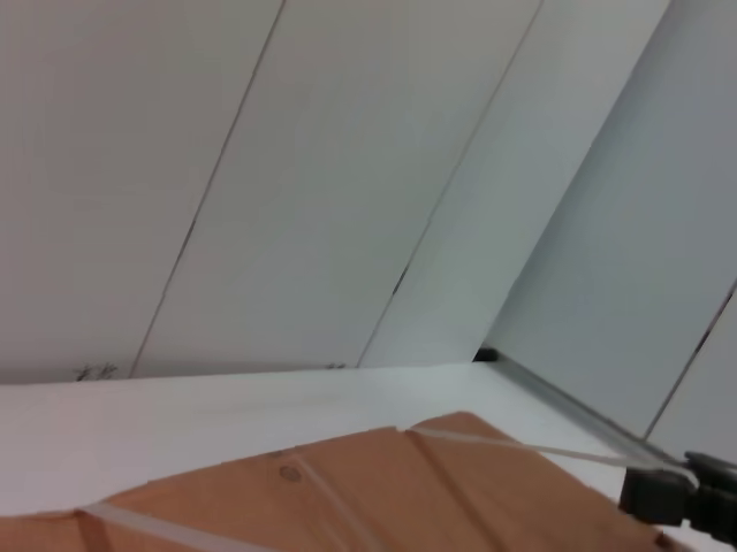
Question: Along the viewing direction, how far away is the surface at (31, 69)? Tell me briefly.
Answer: Maybe 46.7 cm.

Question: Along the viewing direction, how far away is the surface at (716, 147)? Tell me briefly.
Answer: Maybe 93.3 cm.

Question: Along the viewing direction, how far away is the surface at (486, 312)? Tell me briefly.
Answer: Maybe 106.8 cm.

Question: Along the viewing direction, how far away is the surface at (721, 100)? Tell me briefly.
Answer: Maybe 93.3 cm.

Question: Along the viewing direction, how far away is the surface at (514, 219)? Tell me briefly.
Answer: Maybe 98.8 cm.

